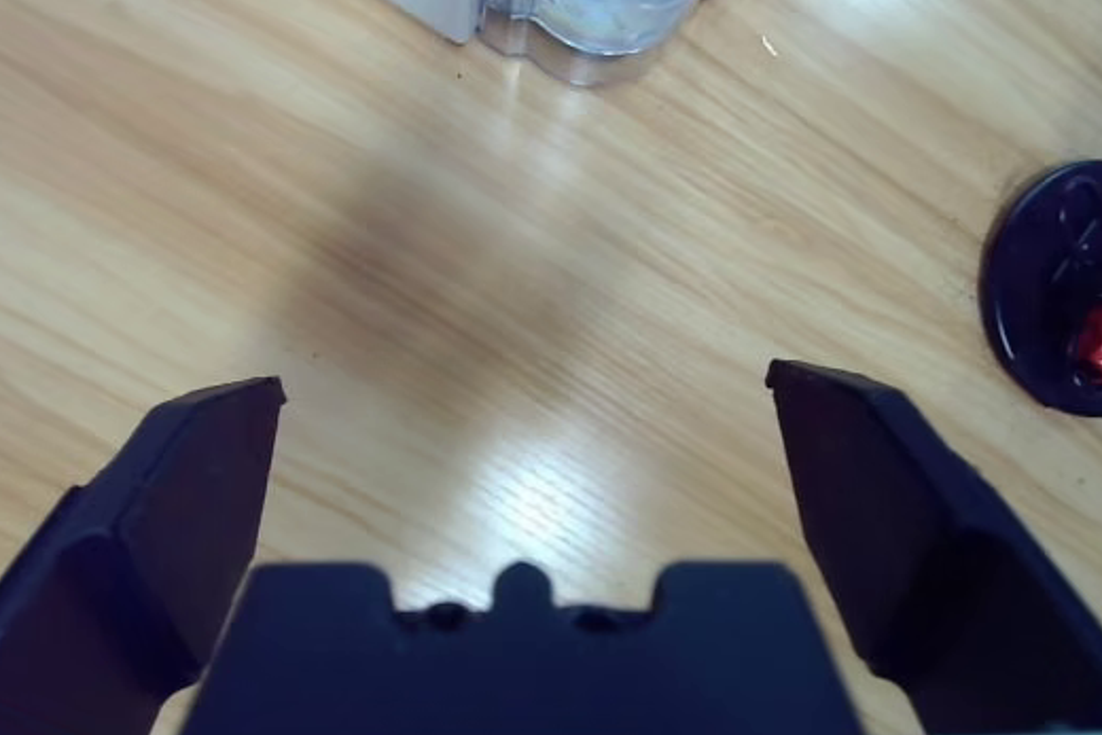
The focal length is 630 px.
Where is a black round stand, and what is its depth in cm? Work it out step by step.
Location: (1075, 242)
Opposite edges: (1079, 164), (1079, 414)
Span in the image = 414 - 164 = 250 px
Physical span ~ 10.7 cm
Depth = focal length * physical span / span in the image = 630 * 10.7 / 250 = 27.0 cm
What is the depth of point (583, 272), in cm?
25.3
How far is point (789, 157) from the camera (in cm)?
26.0
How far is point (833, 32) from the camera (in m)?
0.259
